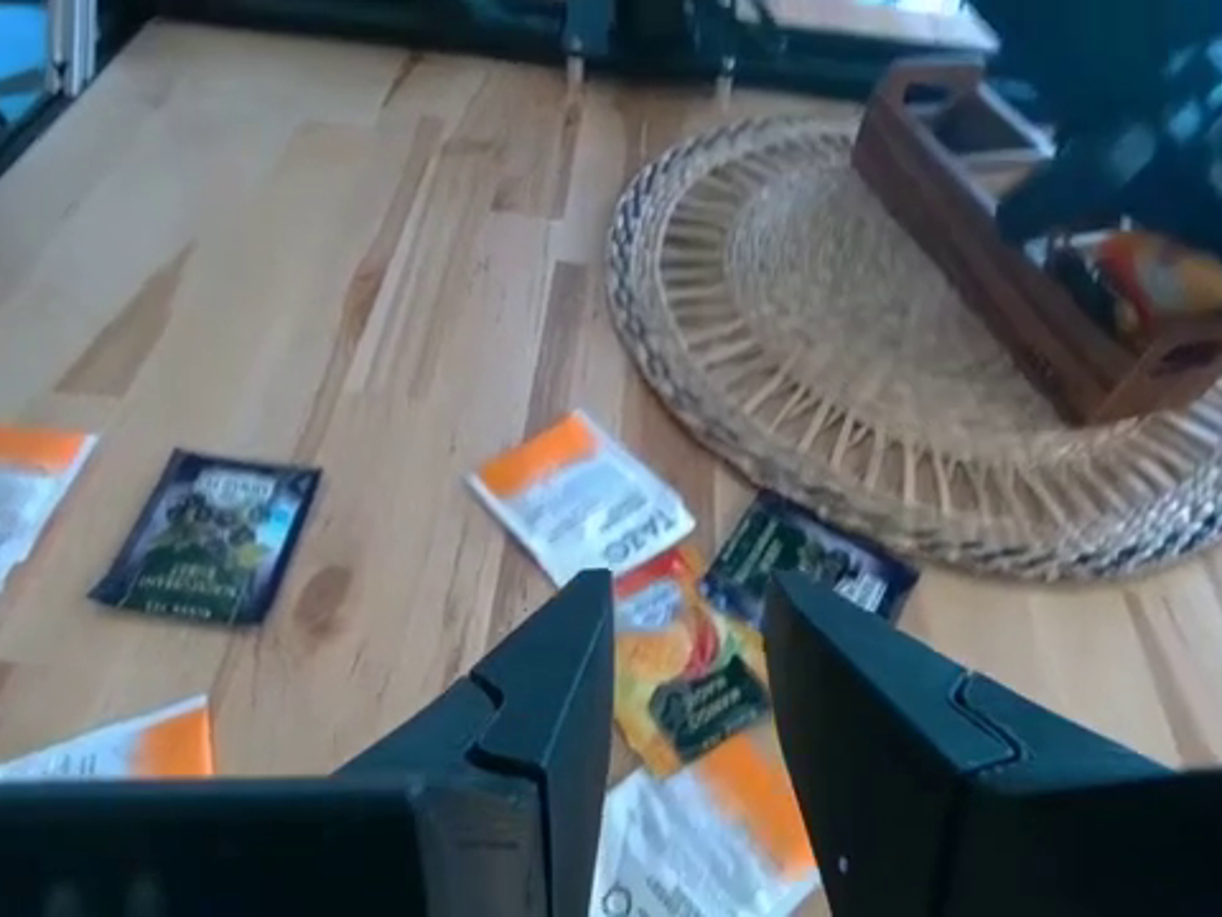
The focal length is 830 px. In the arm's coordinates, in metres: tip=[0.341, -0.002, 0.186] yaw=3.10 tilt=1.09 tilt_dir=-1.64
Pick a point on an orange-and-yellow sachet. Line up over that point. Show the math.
Orange-and-yellow sachet: pixel (1141, 268)
Where the gripper would land: below the image
Offset right in the image ~ 0.232 m
Offset up in the image ~ 0.257 m
Image right, in the arm's axes = (cos(yaw), sin(yaw)) = (cos(3.10), sin(3.10)) = (-0.999, 0.042)
Image up, in the arm's axes = (-sin(yaw), cos(yaw)) = (-0.042, -0.999)
Move = offset right * image right + offset up * image up = 0.232 * (-0.999, 0.042) + 0.257 * (-0.042, -0.999) = (-0.243, -0.247) m
Target = tip + move = (0.341, -0.002) + (-0.243, -0.247) = (0.098, -0.249) m
Distance to move = sqrt((-0.243)**2 + (-0.247)**2) = 0.346 m
Lined up already (within 0.02 m)? 0.346 >= 0.02, so no
